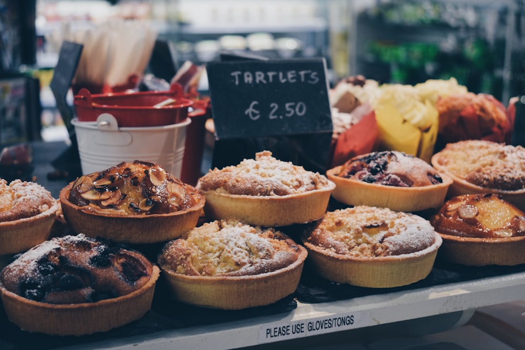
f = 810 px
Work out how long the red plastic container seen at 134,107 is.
9.5 centimeters
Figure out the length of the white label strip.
8.1 centimeters
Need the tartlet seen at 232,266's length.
10.3 centimeters
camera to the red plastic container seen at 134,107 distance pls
64.8 centimeters
